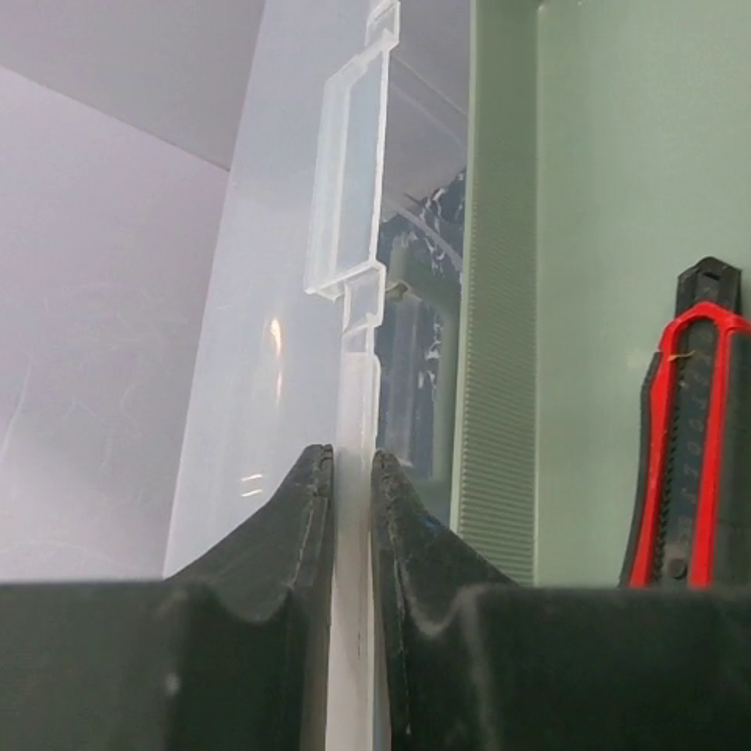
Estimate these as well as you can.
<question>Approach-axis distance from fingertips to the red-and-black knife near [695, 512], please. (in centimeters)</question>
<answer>1.3 cm</answer>
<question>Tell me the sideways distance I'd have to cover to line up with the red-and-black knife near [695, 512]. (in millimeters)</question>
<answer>98 mm right</answer>
